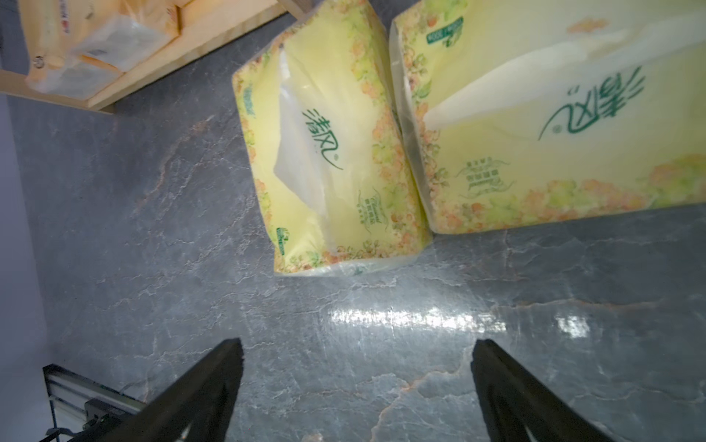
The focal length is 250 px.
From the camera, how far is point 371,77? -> Maybe 11.0 centimetres.
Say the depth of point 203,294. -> Somewhere near 24.8 centimetres.
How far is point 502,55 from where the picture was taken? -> 9.5 centimetres from the camera.
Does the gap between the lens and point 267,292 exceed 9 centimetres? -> Yes
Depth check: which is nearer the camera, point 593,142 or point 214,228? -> Should be point 593,142.
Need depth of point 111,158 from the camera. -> About 30.4 centimetres from the camera.
